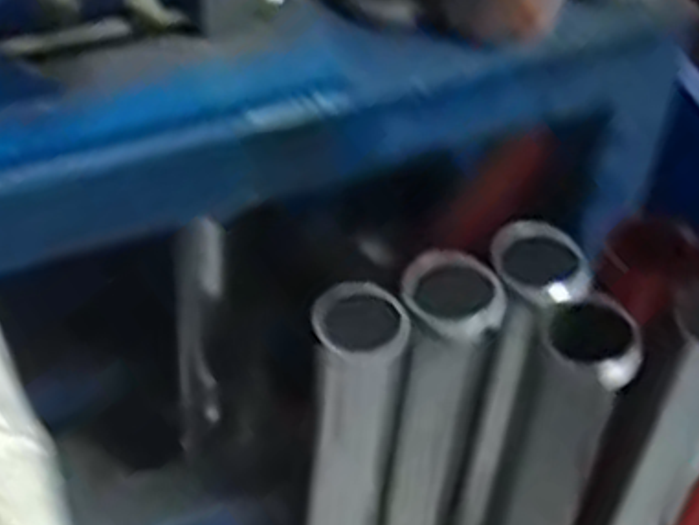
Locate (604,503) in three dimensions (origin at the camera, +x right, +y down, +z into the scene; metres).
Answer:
(0.177, 0.167, 0.884)

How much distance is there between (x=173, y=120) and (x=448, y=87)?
14.8cm

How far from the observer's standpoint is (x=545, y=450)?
2.617ft

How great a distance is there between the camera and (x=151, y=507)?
85.7 centimetres

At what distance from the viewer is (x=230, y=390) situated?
3.313ft

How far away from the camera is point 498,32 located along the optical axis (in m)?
0.645

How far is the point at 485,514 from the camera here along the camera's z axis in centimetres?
91.5

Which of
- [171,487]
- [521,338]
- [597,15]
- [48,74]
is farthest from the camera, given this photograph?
[171,487]

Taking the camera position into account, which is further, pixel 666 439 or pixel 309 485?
pixel 309 485

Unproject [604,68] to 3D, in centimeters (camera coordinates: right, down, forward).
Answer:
(13.9, -10.6, 68.7)

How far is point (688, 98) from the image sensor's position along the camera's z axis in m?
0.748

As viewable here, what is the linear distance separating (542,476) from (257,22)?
0.362 meters

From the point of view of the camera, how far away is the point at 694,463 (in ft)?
2.720

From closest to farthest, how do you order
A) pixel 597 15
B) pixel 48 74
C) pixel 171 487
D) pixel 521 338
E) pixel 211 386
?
1. pixel 48 74
2. pixel 597 15
3. pixel 521 338
4. pixel 171 487
5. pixel 211 386

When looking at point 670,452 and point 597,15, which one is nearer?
point 597,15

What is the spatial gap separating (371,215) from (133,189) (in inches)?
19.13

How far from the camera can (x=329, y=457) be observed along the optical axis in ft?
2.887

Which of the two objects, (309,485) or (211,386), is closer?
(309,485)

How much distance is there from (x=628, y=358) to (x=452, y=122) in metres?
0.168

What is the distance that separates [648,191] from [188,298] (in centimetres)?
33.7

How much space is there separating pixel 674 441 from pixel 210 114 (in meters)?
0.392

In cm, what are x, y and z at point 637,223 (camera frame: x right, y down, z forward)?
(17.7, -2.4, 77.7)

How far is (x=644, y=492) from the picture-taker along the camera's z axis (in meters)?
0.865
